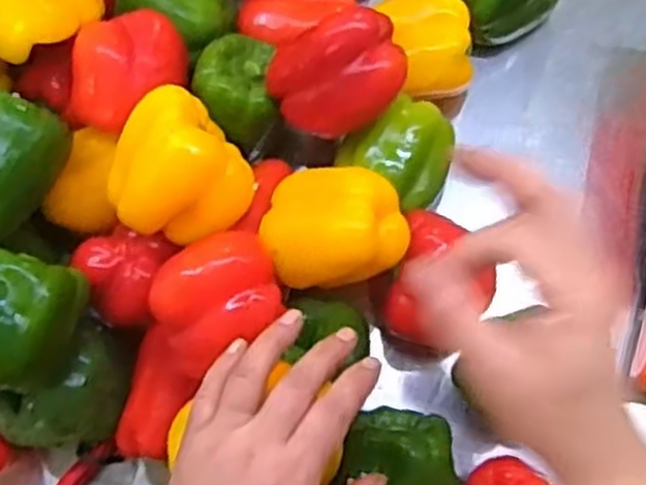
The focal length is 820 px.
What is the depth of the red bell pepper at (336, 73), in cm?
55.7
